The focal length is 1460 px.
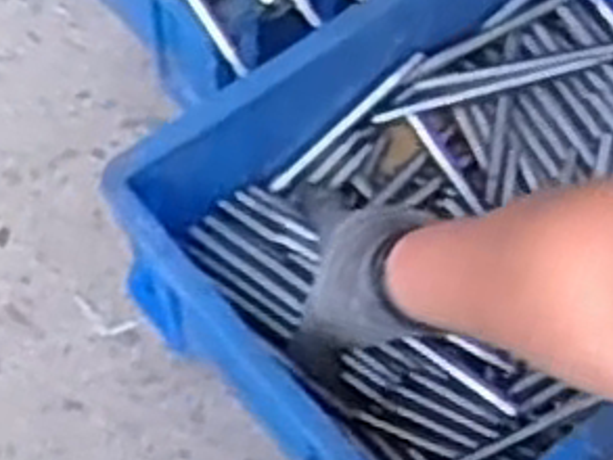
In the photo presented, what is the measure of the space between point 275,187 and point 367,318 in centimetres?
18.0

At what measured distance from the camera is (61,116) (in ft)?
3.319

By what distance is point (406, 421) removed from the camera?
877 millimetres

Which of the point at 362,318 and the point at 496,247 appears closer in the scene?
the point at 496,247

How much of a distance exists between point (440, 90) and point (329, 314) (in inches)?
9.03

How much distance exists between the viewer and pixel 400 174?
37.87 inches

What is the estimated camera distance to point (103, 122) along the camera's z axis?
1012mm

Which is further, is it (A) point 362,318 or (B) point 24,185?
(B) point 24,185

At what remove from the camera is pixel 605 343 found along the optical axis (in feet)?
1.855

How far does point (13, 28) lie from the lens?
3.436 ft

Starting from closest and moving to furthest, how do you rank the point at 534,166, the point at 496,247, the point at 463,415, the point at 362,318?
the point at 496,247
the point at 362,318
the point at 463,415
the point at 534,166

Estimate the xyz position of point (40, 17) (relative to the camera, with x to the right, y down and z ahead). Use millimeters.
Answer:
(-192, -153, 1054)

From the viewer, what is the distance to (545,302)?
0.586 m

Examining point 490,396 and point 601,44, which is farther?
point 601,44

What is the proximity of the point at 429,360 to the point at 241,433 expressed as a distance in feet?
0.428

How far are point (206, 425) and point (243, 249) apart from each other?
0.112 meters

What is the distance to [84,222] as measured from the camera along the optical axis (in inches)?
38.29

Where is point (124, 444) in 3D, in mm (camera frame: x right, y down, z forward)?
(-112, 132, 901)

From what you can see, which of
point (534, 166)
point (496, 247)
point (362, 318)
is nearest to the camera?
point (496, 247)

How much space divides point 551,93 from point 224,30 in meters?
0.230

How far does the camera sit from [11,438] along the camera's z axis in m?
0.897

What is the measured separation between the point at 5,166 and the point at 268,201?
0.625 ft

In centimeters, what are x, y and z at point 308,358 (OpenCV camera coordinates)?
(0.1, 7.7, 87.6)
